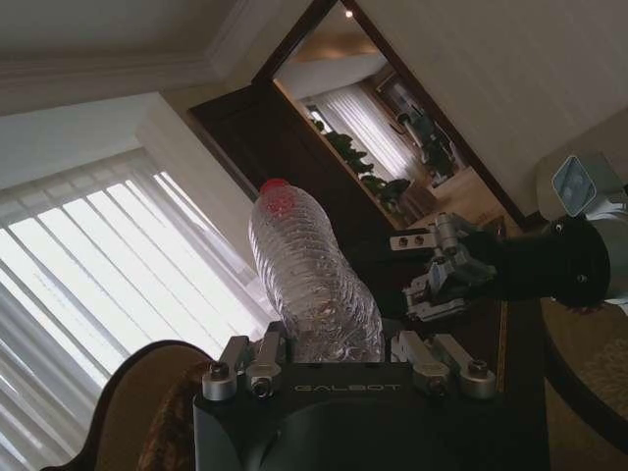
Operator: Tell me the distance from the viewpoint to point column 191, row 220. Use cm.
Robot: approx. 315.3 centimeters
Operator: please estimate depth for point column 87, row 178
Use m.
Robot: approx. 2.726 meters
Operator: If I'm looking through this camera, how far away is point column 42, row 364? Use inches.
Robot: approx. 79.5 inches
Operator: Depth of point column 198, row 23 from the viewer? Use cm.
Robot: approx. 247.1 centimeters
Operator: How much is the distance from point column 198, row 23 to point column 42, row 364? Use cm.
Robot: approx. 220.3 centimeters
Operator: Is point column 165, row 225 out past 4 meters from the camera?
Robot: nope
